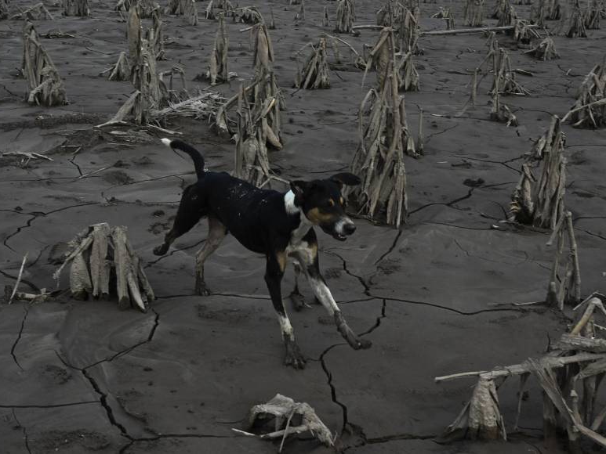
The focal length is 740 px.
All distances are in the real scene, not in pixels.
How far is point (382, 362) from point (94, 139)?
4510 mm

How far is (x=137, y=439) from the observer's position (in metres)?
3.33

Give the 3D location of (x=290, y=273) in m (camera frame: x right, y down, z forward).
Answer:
(-0.09, 0.32, 5.05)

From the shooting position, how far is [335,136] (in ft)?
25.9

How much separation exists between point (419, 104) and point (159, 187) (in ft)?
12.9

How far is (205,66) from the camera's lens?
10783 millimetres

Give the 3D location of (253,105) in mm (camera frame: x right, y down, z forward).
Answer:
(-498, -1229, 7452)

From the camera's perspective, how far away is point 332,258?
5.32m

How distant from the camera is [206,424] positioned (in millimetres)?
3437

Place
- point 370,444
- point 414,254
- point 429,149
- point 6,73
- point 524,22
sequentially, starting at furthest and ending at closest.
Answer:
1. point 524,22
2. point 6,73
3. point 429,149
4. point 414,254
5. point 370,444

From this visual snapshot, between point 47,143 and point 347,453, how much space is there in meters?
5.33

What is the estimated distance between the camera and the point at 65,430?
3325 mm

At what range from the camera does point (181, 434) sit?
3.36m

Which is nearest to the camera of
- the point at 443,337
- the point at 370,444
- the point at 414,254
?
the point at 370,444

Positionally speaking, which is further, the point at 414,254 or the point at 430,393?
the point at 414,254

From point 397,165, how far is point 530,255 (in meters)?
1.20

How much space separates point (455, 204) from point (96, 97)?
493cm

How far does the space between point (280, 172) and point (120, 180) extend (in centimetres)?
146

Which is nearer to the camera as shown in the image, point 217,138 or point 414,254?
point 414,254

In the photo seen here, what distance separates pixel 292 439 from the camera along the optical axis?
10.8 ft

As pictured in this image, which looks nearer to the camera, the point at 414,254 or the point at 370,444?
the point at 370,444

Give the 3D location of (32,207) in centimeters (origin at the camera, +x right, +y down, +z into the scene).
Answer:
(-222, -16, 605)

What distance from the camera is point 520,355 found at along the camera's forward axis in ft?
13.5
